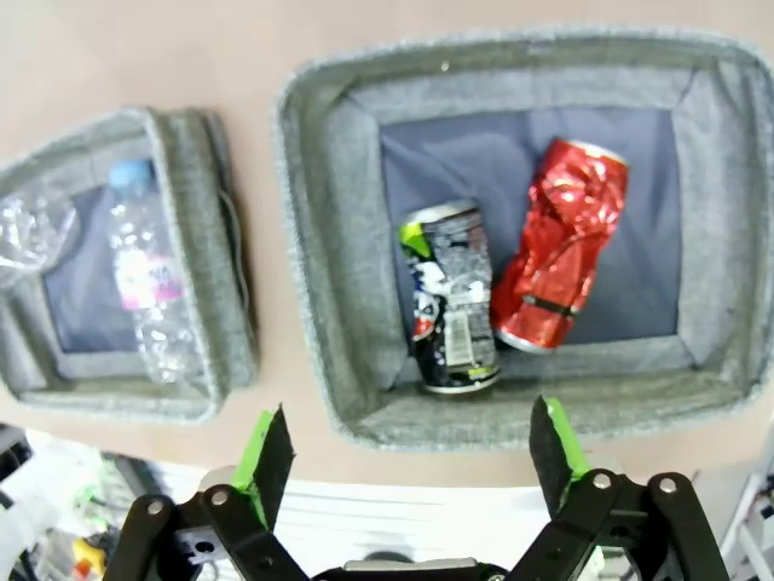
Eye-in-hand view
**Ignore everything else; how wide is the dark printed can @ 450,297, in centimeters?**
It's about 5 cm across.

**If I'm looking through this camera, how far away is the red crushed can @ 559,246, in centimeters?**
I'd estimate 24 cm.

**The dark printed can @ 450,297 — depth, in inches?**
Estimated at 10 in.

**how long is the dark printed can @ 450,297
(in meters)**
About 0.11 m.

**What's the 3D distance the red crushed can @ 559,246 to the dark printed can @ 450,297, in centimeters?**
About 7 cm apart.

